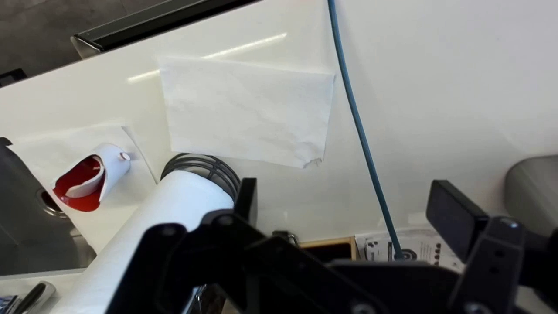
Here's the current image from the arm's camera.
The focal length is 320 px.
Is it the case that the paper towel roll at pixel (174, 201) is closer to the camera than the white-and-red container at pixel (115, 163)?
yes
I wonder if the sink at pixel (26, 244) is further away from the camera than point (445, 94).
yes
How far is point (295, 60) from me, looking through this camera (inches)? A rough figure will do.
From the viewpoint of this photo, point (295, 60) is 19 inches away.
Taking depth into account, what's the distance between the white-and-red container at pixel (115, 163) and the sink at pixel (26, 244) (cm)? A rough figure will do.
As the crow flies, the white-and-red container at pixel (115, 163) to the sink at pixel (26, 244) is 82 centimeters.
